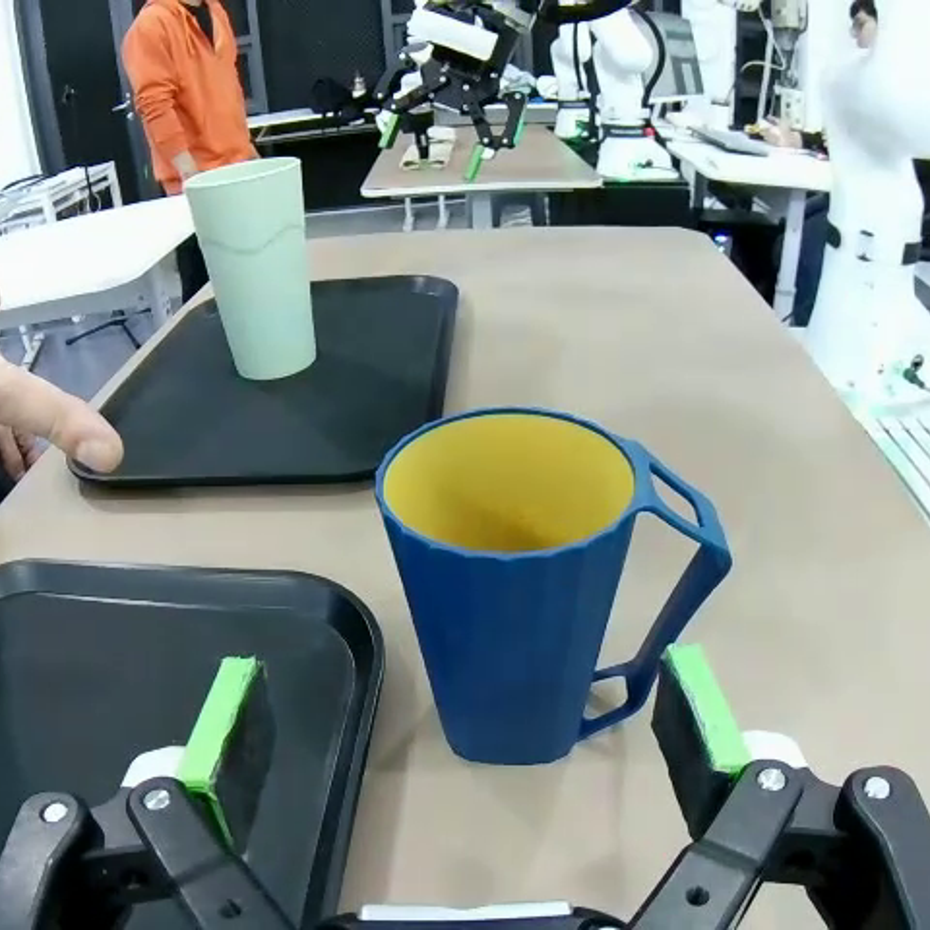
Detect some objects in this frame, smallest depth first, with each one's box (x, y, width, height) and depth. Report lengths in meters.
1. blue mug: [376, 409, 354, 356]; 0.258 m
2. light green cup: [184, 157, 132, 223]; 0.442 m
3. black tray: [70, 277, 389, 211]; 0.512 m
4. laptop: [690, 126, 81, 31]; 1.936 m
5. computer monitor: [647, 12, 58, 91]; 2.379 m

